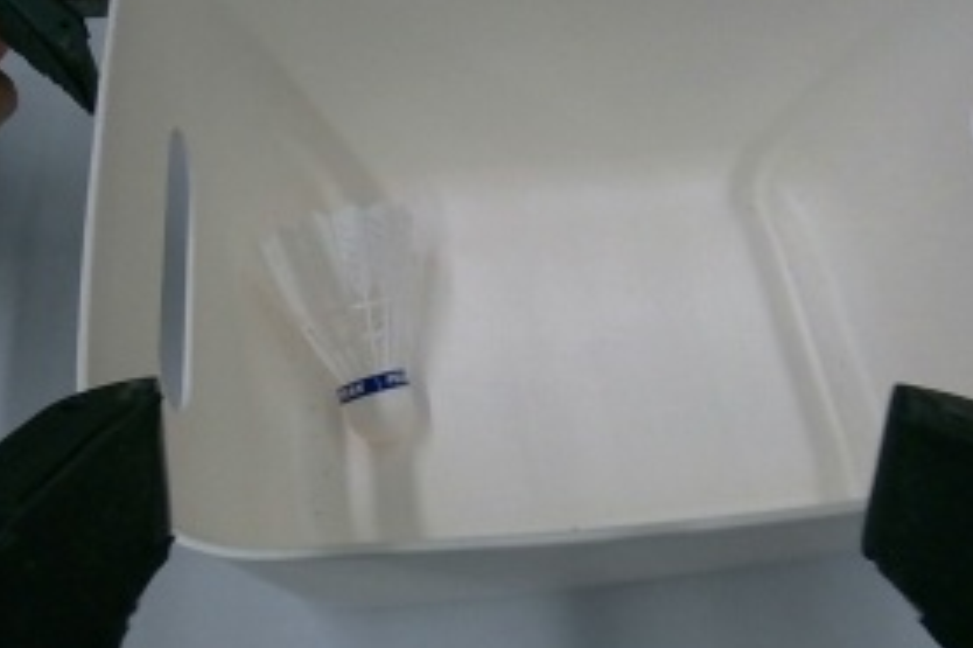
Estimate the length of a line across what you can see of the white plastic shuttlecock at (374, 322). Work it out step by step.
Real span: about 8.0 cm
Edges: (327, 214), (415, 413)
Span in the image = sqrt((415 - 327)^2 + (413 - 214)^2) = 218 px
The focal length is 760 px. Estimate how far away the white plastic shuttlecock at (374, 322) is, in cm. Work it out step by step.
Depth = focal length * real span / span in the image = 760 * 8.0 / 218 = 27.9 cm
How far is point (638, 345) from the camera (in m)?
0.304
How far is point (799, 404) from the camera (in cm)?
29.5
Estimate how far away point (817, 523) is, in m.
0.145
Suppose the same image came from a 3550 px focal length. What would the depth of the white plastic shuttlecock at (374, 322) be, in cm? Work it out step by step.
Depth = focal length * real span / span in the image = 3550 * 8.0 / 218 = 130.3 cm
